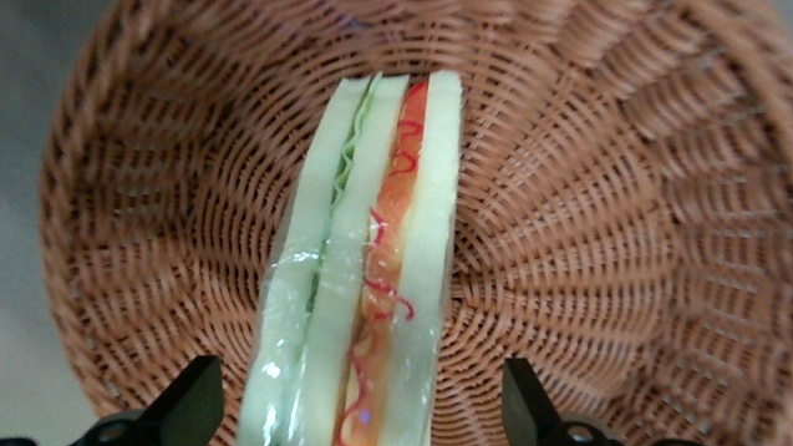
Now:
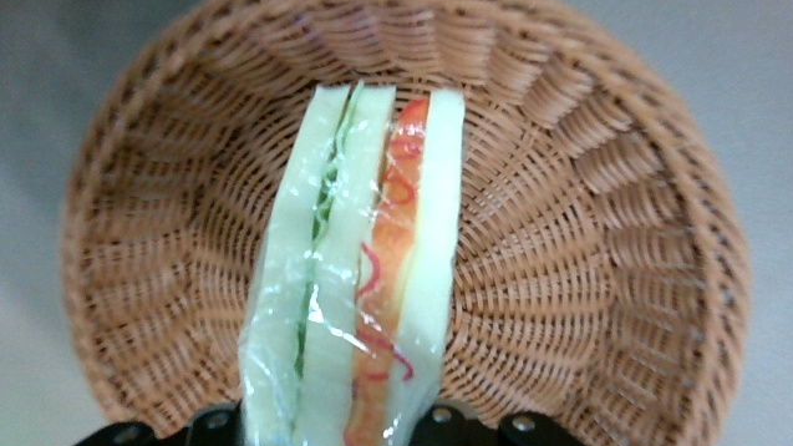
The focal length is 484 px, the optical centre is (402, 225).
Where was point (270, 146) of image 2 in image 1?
[267, 121]
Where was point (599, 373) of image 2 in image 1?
[664, 347]
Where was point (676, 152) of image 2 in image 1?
[764, 71]
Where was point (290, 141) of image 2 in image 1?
[290, 114]
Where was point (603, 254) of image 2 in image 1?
[662, 210]
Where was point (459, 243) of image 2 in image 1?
[494, 211]
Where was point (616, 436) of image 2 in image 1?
[693, 418]
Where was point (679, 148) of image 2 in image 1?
[767, 65]
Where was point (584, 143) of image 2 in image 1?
[636, 79]
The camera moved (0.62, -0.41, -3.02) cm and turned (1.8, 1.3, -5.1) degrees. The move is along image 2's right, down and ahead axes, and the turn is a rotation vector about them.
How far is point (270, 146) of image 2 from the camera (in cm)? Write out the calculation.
Match in image 1: (267, 121)
Lens distortion: small
Corrected for the turn = (267, 121) rotated by (-1.8, -1.3, 5.1) degrees = (265, 124)
Shift in y = 124 - 146 = -22 px
Pixels from centre = 124 - 225 = -101 px
Depth = (focal length × move down - pixels from centre × move ahead) / shift = (484 × (-0.41) - (-101) × (-3.02)) / (-22) = (-198.44 - 305.02) / (-22) = -503.46 / (-22) = 22.9 cm
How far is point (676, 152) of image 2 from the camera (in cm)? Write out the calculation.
Match in image 1: (764, 71)
Lens distortion: small
Corrected for the turn = (764, 71) rotated by (-1.8, -1.3, 5.1) degrees = (755, 121)
Shift in x = 755 - 676 = 79 px
Pixels from centre = 755 - 402 = 353 px
Depth = (focal length × move right - pixels from centre × move ahead) / shift = (484 × 0.62 - 353 × (-3.02)) / 79 = (300.08 - (-1066.06)) / 79 = 1366.14 / 79 = 17.3 cm
